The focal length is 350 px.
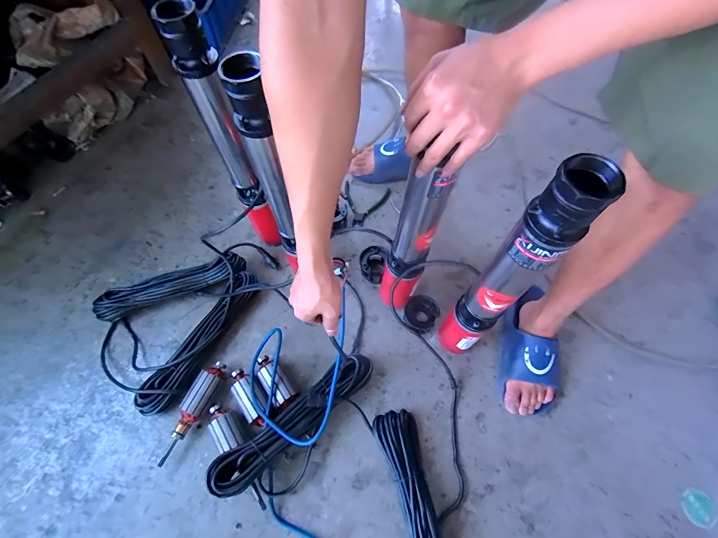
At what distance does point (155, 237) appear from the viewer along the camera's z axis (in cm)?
92.2

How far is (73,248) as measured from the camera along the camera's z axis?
0.919m

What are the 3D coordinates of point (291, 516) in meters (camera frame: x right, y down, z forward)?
(-0.125, 0.460, 0.641)

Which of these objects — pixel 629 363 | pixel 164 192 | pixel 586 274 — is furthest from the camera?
pixel 164 192

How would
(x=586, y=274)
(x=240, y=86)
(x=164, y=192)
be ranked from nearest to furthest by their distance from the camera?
(x=240, y=86)
(x=586, y=274)
(x=164, y=192)

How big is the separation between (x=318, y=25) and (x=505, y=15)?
0.405 m

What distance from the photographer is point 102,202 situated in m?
0.984

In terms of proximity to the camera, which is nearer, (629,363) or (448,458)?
(448,458)

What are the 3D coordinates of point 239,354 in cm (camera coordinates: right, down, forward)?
(-26.7, 19.2, 77.5)

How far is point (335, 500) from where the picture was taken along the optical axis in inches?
25.77

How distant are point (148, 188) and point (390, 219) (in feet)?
2.357

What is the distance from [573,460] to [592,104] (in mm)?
1028

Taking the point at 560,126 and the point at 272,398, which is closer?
the point at 272,398

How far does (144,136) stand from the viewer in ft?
3.690

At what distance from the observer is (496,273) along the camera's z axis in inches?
18.84

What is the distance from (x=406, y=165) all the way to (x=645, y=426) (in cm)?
80.7

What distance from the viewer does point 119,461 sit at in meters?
0.694

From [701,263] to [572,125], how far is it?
0.528 meters

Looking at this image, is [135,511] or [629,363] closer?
[135,511]

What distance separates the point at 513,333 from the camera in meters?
0.756

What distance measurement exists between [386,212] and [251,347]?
490 millimetres

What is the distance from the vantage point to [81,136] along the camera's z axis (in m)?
1.049

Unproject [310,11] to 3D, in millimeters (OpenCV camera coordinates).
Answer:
(-35, -187, 250)
